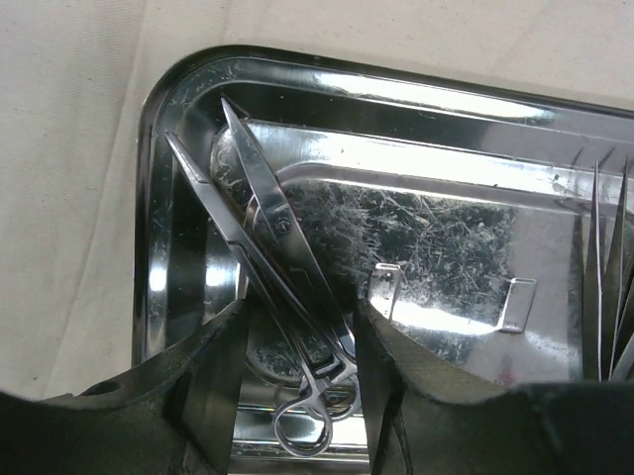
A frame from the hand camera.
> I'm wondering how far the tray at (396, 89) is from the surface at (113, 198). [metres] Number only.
0.107
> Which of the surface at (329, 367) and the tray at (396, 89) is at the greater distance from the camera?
surface at (329, 367)
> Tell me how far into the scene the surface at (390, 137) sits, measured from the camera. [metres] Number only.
0.140
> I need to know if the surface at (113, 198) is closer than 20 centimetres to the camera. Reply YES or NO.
YES.
